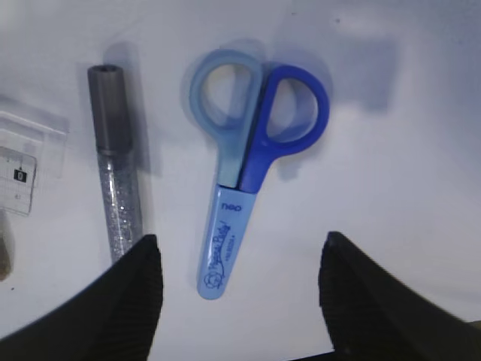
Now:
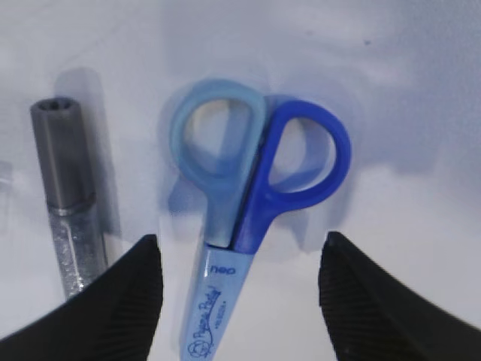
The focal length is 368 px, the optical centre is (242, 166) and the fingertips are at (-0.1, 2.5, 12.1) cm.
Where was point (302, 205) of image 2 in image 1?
[293, 151]
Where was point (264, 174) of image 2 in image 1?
[262, 127]
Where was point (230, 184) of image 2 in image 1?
[236, 135]
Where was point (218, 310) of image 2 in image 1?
[228, 243]
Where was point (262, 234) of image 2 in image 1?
[263, 176]
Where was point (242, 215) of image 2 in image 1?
[246, 161]
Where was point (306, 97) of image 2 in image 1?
[294, 62]
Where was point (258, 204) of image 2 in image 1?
[258, 151]
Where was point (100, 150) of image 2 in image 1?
[136, 108]
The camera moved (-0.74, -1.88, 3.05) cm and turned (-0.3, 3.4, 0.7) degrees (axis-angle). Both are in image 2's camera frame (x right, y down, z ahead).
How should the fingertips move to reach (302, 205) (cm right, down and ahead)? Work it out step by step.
Same point in image 1: (293, 151)
Lens distortion: small
With the camera's turn undone = (293, 151) rotated by (0.3, -3.4, -0.7) degrees = (271, 149)
Disparity in y = 149 - 205 = -56 px
Pixels from centre = 149 - 166 = -17 px
Depth = (focal length × move down - pixels from centre × move ahead) / disparity = (368 × (-1.88) - (-17) × 3.05) / (-56) = (-691.84 - (-51.85)) / (-56) = -639.99 / (-56) = 11.4 cm
Right of the camera = (x - centre x) × depth / focal length = (302 - 242) × 11.4 / 368 = 1.9 cm
Down from the camera = (y - centre y) × depth / focal length = (205 - 166) × 11.4 / 368 = 1.2 cm
From the fingertips = (right, down, depth) - fingertips = (1.9, 1.2, 11.4) - (-0.1, 2.5, 12.1) = (2.0, -1.3, -0.7) cm
If I closed now, would that point be between the fingertips? maybe
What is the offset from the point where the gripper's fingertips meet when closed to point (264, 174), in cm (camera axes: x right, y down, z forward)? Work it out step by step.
Same point in image 1: (262, 127)
Lens distortion: small
With the camera's turn undone = (262, 127) rotated by (0.3, -3.4, -0.7) degrees = (240, 125)
Disparity in y = 125 - 174 = -49 px
Pixels from centre = 125 - 166 = -41 px
Depth = (focal length × move down - pixels from centre × move ahead) / disparity = (368 × (-1.88) - (-41) × 3.05) / (-49) = (-691.84 - (-125.05)) / (-49) = -566.79 / (-49) = 11.6 cm
Right of the camera = (x - centre x) × depth / focal length = (264 - 242) × 11.6 / 368 = 0.7 cm
Down from the camera = (y - centre y) × depth / focal length = (174 - 166) × 11.6 / 368 = 0.3 cm
From the fingertips = (right, down, depth) - fingertips = (0.7, 0.3, 11.6) - (-0.1, 2.5, 12.1) = (0.8, -2.2, -0.5) cm
If I closed now, would that point be between the fingertips? no
